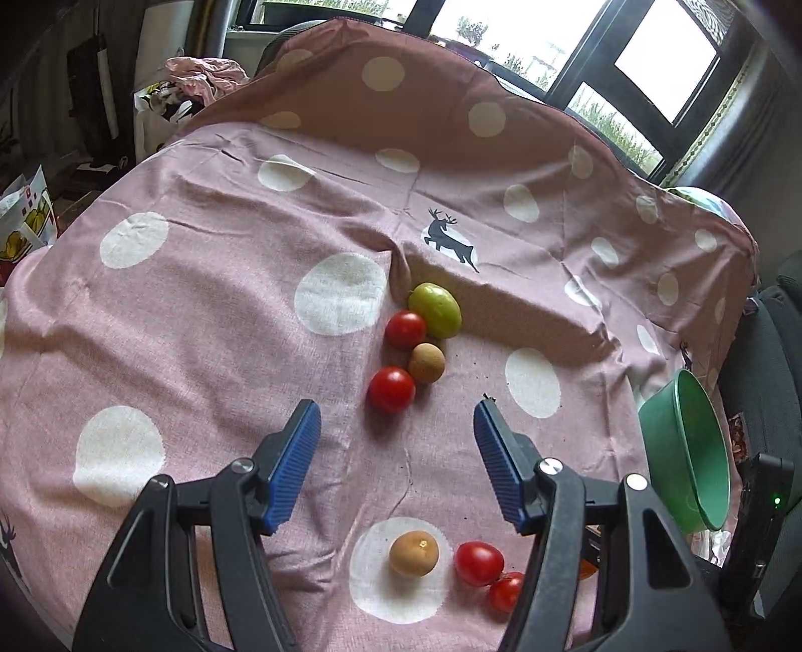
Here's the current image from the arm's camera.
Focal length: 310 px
If your eyes travel down the frame, which of the red tomato at (477,560) or the cherry tomato at (391,390) is the final one they meet?
The red tomato.

If a torch held at the camera lights two identical objects, which ends up lit more strongly, the smaller green fruit at (432,302) or the red tomato at (477,560)?
The red tomato.

First claim: the red tomato at (477,560) is not nearer the camera than the smaller green fruit at (432,302). Second claim: the smaller green fruit at (432,302) is not nearer the camera than the red tomato at (477,560). Which is accurate, the first claim or the second claim?
The second claim.

